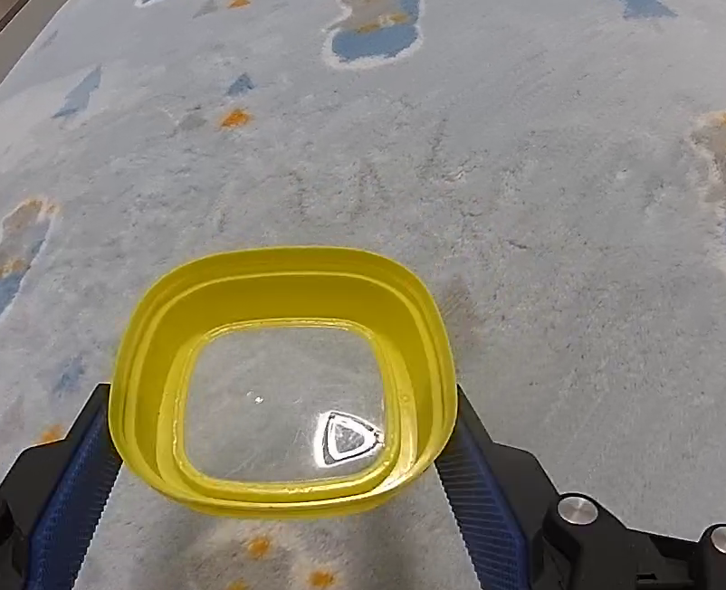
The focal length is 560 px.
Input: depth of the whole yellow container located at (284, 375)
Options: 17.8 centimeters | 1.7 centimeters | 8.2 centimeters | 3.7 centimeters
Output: 17.8 centimeters
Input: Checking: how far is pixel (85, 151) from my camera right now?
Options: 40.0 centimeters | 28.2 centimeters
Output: 28.2 centimeters
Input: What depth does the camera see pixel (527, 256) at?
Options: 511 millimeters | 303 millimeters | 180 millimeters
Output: 180 millimeters
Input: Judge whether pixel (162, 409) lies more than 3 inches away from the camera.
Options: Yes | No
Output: Yes
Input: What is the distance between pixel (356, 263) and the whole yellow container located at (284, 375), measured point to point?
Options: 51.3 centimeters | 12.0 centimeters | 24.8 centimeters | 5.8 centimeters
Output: 5.8 centimeters
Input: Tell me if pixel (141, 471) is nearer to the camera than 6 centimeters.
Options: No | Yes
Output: No
